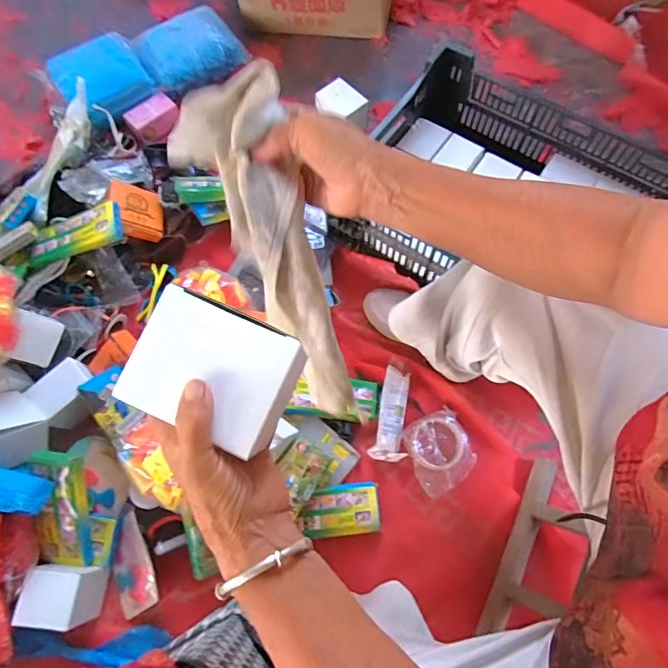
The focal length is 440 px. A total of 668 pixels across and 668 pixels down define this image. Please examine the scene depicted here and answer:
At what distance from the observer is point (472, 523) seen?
70.5cm

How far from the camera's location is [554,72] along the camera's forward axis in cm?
104.4

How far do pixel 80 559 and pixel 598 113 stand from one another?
4.490ft

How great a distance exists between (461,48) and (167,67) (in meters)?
0.694

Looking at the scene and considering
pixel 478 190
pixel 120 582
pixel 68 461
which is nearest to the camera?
pixel 478 190

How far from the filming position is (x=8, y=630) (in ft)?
2.013

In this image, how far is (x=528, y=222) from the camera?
0.316 meters

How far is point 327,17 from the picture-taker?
1043 millimetres

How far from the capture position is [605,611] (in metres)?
0.223

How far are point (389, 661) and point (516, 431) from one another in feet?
1.911

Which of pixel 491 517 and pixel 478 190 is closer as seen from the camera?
pixel 478 190

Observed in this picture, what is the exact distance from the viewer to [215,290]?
0.767 meters

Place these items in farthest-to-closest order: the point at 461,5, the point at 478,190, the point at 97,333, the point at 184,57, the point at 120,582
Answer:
the point at 461,5 → the point at 184,57 → the point at 97,333 → the point at 120,582 → the point at 478,190

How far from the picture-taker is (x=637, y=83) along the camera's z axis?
1.007m

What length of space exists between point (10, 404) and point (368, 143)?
71.2 cm

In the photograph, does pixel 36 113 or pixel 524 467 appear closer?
pixel 524 467

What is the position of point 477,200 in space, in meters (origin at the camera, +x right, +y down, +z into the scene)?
(0.104, -0.098, 0.320)

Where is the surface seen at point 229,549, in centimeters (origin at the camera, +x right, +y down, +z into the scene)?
(-6.2, 12.7, 26.0)

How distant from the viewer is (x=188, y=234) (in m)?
0.884

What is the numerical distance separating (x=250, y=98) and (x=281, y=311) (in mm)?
213

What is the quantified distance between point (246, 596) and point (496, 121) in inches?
37.31

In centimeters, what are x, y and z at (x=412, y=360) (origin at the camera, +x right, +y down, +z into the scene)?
(14.2, 4.7, 79.5)

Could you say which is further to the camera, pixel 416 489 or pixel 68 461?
pixel 416 489
